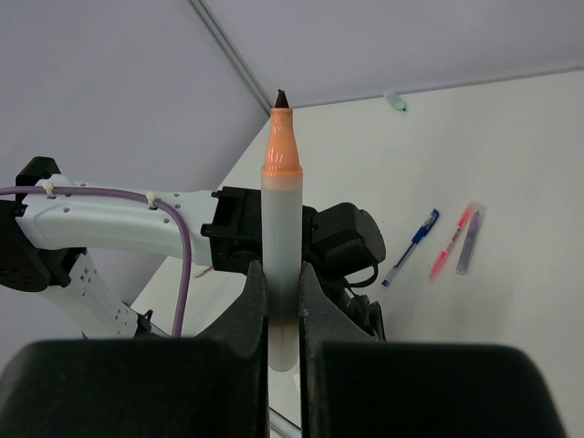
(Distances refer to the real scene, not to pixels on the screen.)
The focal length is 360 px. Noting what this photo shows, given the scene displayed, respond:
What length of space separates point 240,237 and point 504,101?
590 millimetres

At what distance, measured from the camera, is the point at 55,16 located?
2.405 feet

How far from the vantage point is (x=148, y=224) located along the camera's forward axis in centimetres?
32.6

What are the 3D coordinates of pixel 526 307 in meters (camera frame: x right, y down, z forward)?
(0.283, 0.104, 0.422)

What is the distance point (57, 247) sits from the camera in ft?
1.16

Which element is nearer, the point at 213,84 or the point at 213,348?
the point at 213,348

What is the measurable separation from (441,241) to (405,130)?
0.961ft

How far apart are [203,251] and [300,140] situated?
653mm

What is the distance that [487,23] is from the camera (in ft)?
2.09

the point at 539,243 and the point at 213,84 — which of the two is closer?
the point at 539,243

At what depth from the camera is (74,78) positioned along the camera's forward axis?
0.77 meters

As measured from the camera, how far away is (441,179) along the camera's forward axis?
0.61m

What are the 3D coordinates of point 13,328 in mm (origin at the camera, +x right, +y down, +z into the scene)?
(-592, 230, 752)

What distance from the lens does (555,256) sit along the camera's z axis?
0.44 metres

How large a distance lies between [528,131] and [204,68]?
0.80m

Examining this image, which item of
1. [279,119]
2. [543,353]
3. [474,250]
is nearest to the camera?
[279,119]

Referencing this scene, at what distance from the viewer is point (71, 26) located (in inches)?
29.70

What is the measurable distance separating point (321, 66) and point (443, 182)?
0.49m

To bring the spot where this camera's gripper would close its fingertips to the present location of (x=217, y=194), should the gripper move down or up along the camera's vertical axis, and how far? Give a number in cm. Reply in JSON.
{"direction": "up", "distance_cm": 4.5}

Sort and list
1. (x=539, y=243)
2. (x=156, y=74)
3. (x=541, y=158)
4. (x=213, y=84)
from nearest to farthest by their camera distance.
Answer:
1. (x=539, y=243)
2. (x=541, y=158)
3. (x=156, y=74)
4. (x=213, y=84)

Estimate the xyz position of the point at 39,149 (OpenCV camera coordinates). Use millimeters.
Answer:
(-529, -150, 744)

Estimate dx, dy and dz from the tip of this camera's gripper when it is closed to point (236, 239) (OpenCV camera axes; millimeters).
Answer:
(-45, -4, 166)

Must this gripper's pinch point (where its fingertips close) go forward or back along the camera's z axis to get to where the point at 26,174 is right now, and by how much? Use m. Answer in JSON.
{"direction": "forward", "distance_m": 0.199}

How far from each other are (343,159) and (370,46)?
26.4cm

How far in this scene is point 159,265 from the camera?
968 millimetres

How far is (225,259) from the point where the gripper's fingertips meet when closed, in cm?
19.5

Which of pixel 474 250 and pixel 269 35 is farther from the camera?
pixel 269 35
